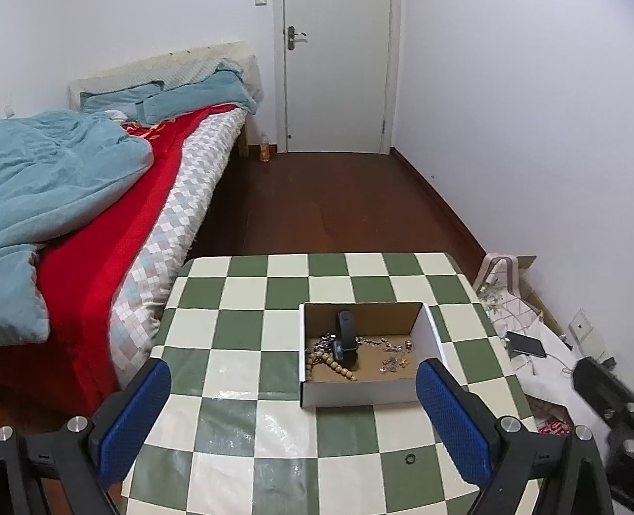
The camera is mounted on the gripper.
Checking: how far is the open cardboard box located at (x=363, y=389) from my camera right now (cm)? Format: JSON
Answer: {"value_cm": 31.7}
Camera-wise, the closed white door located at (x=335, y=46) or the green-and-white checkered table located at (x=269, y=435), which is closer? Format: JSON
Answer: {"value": "green-and-white checkered table"}
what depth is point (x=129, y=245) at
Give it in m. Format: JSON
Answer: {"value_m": 0.520}
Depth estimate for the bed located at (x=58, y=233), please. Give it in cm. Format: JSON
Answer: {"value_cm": 47.8}
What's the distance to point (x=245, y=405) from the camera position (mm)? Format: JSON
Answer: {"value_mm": 340}
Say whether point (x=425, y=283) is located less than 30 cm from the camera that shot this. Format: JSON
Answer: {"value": false}
